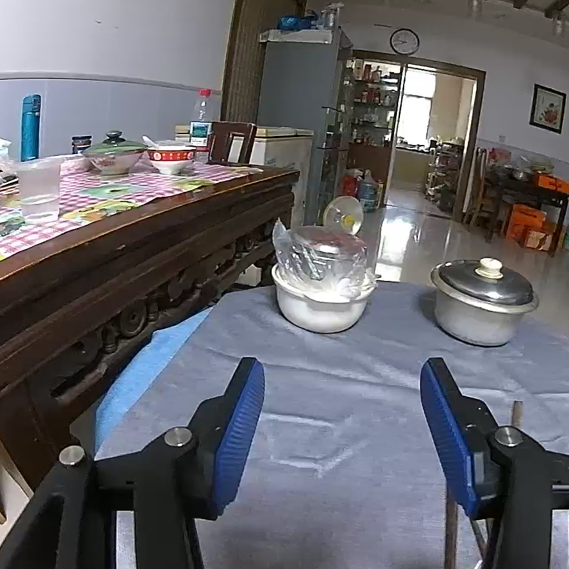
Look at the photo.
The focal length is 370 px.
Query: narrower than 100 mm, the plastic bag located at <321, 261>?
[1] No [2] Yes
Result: 1
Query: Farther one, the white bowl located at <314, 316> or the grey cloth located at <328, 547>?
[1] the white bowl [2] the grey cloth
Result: 1
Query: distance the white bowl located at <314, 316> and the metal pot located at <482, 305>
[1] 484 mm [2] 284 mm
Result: 2
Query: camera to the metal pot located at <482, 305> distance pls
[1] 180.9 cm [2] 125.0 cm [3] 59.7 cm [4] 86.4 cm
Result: 3
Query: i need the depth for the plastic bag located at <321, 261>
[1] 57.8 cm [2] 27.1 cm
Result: 1
